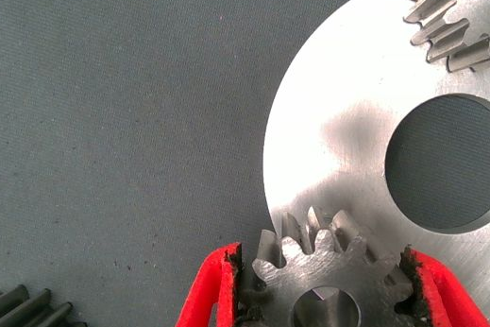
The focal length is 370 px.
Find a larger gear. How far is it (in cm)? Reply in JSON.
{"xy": [327, 301], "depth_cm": 9.2}
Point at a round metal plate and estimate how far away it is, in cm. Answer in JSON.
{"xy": [358, 77], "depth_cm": 12.7}
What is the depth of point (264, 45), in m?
0.132
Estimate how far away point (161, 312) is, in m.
0.143
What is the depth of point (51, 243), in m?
0.139
